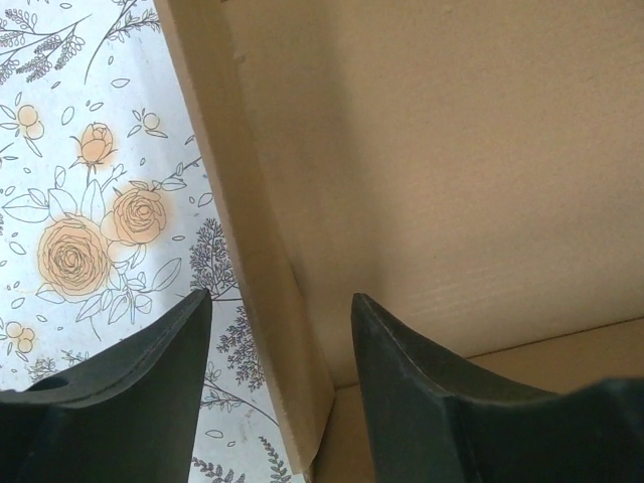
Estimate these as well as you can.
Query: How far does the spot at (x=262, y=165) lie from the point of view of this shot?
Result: 18.8 centimetres
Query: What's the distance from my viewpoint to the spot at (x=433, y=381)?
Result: 7.6 centimetres
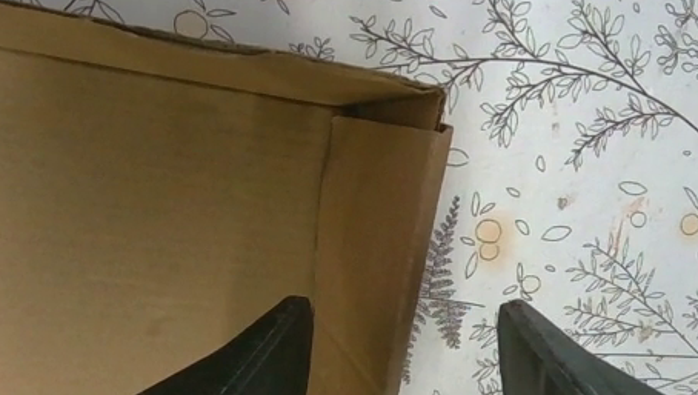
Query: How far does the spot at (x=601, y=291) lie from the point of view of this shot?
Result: 22.2 centimetres
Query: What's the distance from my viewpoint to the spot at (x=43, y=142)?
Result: 17.9 centimetres
